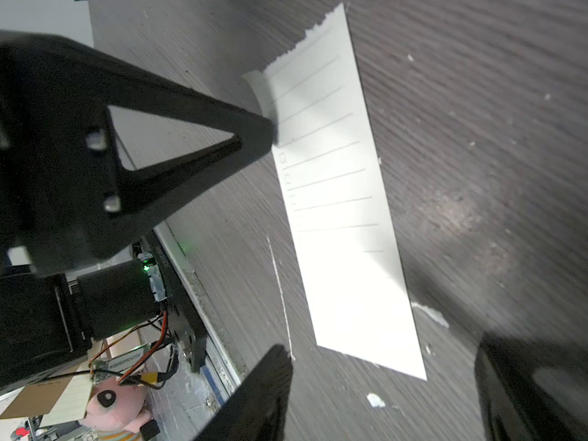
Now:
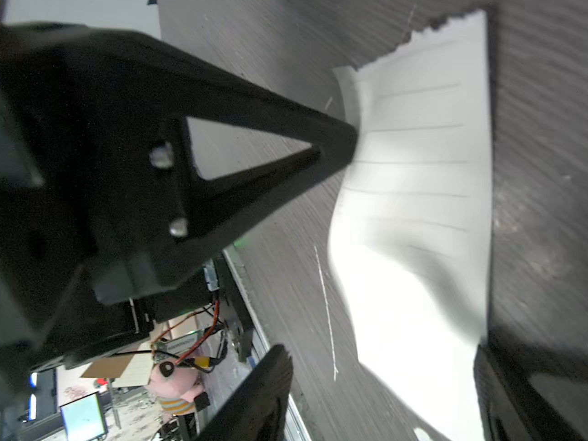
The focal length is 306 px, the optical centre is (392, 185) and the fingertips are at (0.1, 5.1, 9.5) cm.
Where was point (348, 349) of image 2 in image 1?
[304, 335]
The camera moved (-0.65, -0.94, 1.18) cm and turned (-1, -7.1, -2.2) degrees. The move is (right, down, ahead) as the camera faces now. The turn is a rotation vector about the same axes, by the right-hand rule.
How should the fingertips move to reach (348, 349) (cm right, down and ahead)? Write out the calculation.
Same point in image 1: (304, 335)
Lens distortion: small
Corrected for the turn = (304, 335) rotated by (1, 7.1, 2.2) degrees = (339, 322)
Parallax in y = 322 − 349 = -27 px
Pixels from centre = 322 − 185 = 137 px
Depth = (focal length × move down − pixels from centre × move ahead) ÷ parallax = (306 × (-0.94) − 137 × 1.18) ÷ (-27) = (-287.64 − 161.66) ÷ (-27) = -449.3 ÷ (-27) = 16.6 cm
Right of the camera ≈ -2.4 cm
Down from the camera ≈ 8.3 cm
Offset = (right, down, depth) − fingertips = (-2.4, 8.3, 16.6) − (0.1, 5.1, 9.5) = (-2.5, 3.2, 7.1) cm
Between the fingers? no
